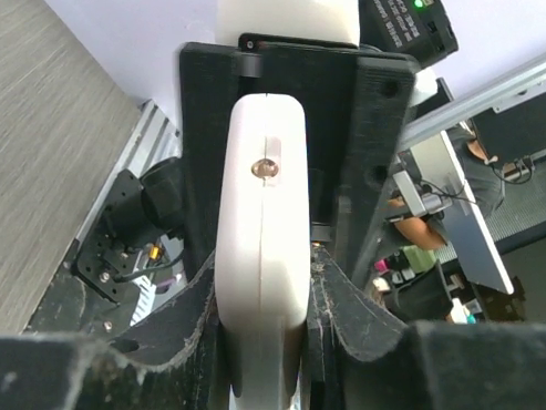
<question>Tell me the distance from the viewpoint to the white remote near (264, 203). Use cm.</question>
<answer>The depth is 8.7 centimeters.</answer>
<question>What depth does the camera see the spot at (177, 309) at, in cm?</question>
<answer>The camera is 9.1 centimeters from the spot at (177, 309).</answer>
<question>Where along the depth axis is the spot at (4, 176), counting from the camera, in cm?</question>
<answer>About 49.1 centimeters from the camera.</answer>
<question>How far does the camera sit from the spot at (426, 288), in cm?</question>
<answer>Somewhere near 277.8 centimeters.</answer>
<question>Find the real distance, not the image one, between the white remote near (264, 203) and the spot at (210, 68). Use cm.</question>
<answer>Somewhere around 10.3 centimeters.</answer>
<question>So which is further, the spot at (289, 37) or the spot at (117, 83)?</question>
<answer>The spot at (117, 83) is the farther one.</answer>
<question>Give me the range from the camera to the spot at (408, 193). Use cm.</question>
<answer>Its depth is about 100.8 centimeters.</answer>
